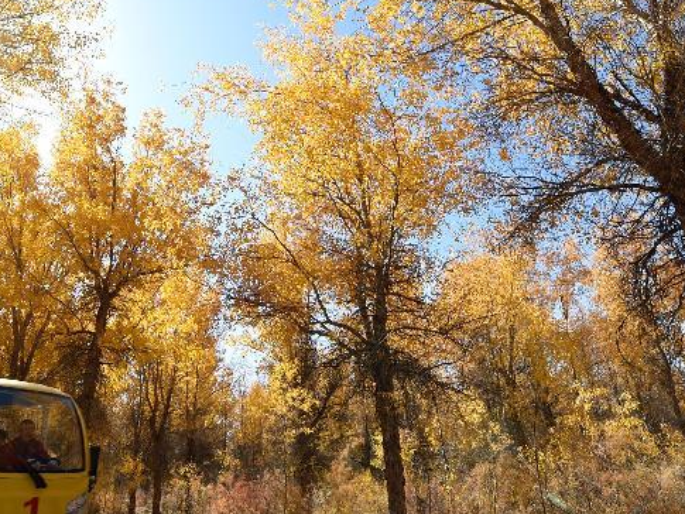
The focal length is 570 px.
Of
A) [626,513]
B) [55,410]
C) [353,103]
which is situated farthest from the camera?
[353,103]

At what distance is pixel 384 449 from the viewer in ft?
32.4

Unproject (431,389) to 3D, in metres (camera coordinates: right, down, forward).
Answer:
(1.37, 2.16, 9.83)

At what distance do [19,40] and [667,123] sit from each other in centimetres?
742

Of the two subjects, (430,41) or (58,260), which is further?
(58,260)

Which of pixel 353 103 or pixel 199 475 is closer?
pixel 353 103

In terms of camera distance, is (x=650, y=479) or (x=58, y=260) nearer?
(x=650, y=479)

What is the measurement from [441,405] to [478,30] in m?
6.14

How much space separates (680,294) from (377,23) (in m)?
5.05

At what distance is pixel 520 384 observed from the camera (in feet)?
74.2

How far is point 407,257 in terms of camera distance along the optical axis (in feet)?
34.5

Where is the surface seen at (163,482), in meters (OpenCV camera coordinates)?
(-6.10, 7.60, 18.66)

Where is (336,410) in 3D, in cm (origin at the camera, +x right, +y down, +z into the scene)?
(-22, 348, 1324)

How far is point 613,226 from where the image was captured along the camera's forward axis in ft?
25.6

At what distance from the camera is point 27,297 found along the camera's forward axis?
13361 millimetres

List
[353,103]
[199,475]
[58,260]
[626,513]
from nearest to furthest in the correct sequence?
[626,513], [353,103], [58,260], [199,475]

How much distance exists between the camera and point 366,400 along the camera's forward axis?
11547 millimetres

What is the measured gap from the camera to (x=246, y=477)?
62.8 ft

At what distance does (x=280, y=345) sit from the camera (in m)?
12.6

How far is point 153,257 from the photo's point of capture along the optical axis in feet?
47.4

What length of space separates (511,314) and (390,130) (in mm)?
9188

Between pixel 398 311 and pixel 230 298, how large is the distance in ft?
9.98

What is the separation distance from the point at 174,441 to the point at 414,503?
14.6 metres
